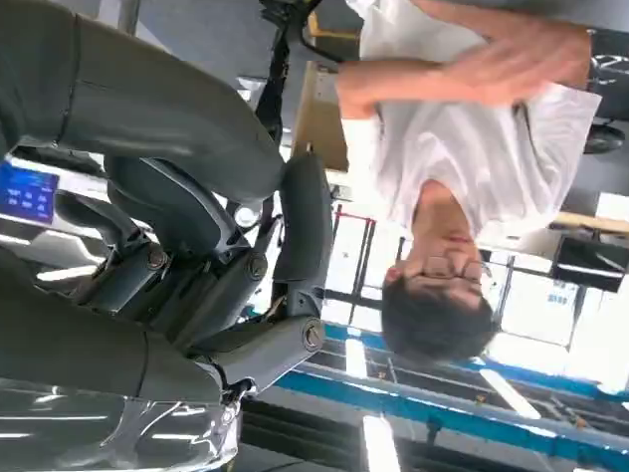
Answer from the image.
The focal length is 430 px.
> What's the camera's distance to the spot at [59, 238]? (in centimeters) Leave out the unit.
748.4
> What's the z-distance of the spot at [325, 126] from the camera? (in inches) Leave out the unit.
103.0
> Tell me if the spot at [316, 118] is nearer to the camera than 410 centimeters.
Yes
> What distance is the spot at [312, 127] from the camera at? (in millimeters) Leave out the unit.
2595
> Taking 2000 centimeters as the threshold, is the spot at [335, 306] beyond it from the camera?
No
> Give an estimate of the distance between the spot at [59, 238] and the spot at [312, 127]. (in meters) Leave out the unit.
6.767
